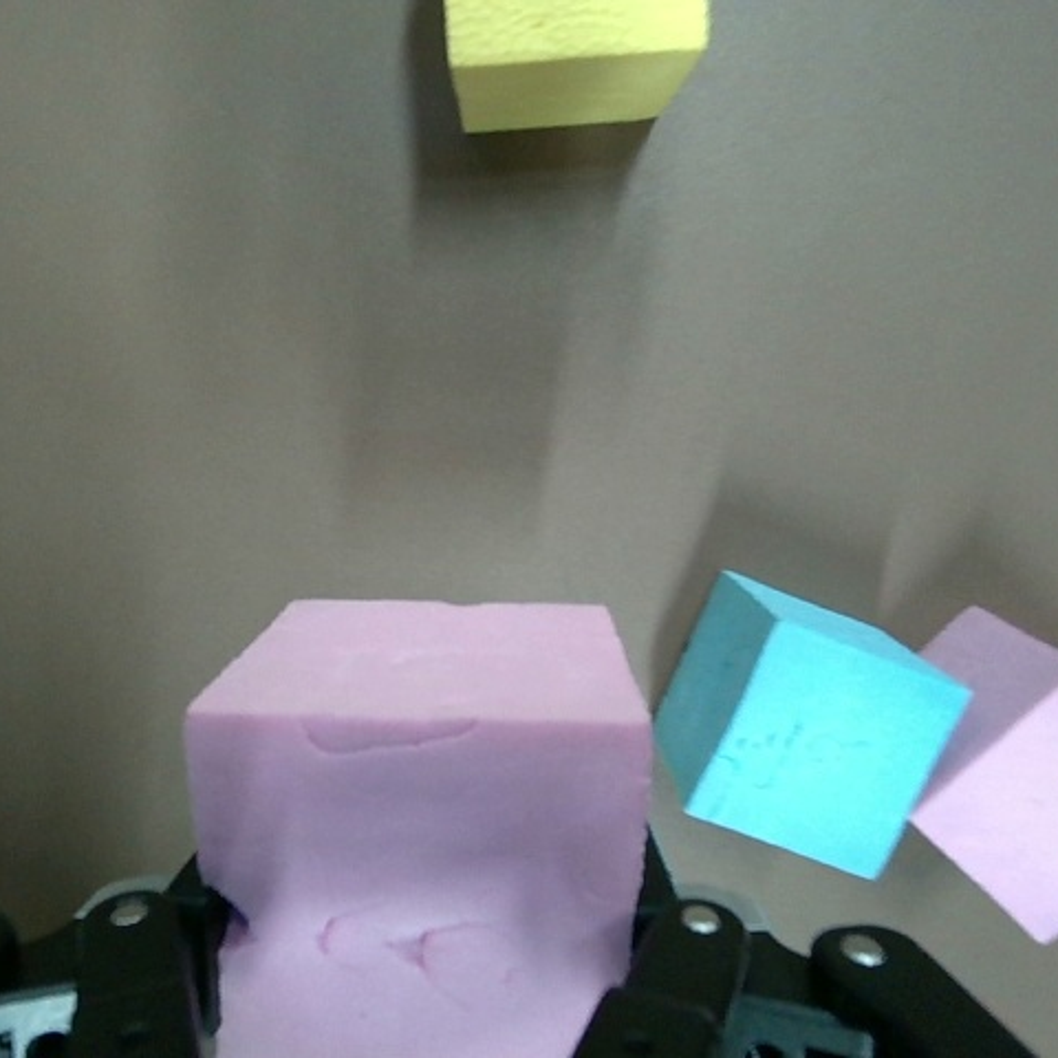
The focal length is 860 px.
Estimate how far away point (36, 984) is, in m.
0.106
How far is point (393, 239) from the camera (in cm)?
26.3
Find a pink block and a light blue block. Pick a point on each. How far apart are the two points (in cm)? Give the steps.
Pink block: at (422, 772), depth ≈ 11.3 cm
Light blue block: at (803, 728), depth ≈ 23.3 cm
Difference across the image ≈ 9.6 cm
Depth difference = 23.3 − 11.3 = 12.0 cm
Distance = √(difference across the image² + depth difference²) = √(9.6² + 12.0²) = 15.4 cm
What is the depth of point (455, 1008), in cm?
12.0
